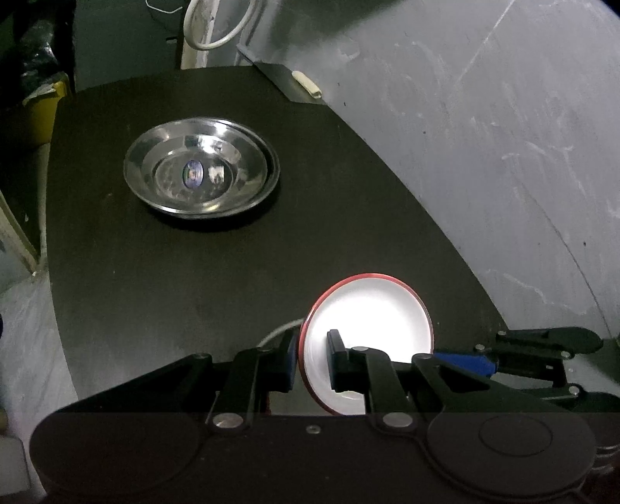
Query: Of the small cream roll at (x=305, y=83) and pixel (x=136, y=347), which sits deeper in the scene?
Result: the small cream roll at (x=305, y=83)
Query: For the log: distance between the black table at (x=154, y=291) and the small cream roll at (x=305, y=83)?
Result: 0.466 m
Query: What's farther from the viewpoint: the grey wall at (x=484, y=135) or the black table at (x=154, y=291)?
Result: the grey wall
